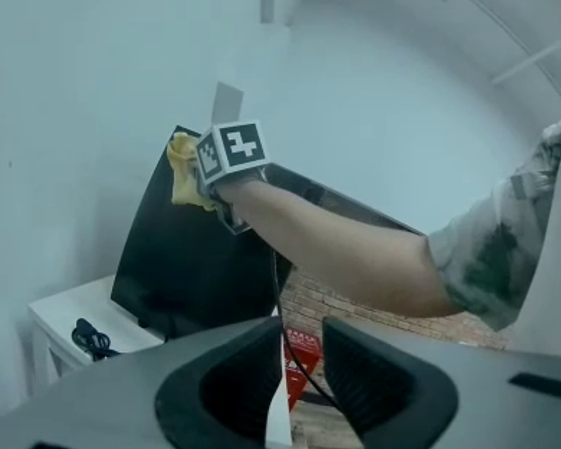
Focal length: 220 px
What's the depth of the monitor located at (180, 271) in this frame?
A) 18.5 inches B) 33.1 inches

A

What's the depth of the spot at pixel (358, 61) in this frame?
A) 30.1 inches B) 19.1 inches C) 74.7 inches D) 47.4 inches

D

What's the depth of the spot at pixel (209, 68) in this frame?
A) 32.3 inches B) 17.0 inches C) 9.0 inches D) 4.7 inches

A

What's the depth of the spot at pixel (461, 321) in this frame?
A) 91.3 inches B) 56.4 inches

B

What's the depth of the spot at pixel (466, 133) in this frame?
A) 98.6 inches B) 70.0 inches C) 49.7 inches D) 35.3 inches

C

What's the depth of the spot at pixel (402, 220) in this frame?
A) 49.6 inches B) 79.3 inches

A

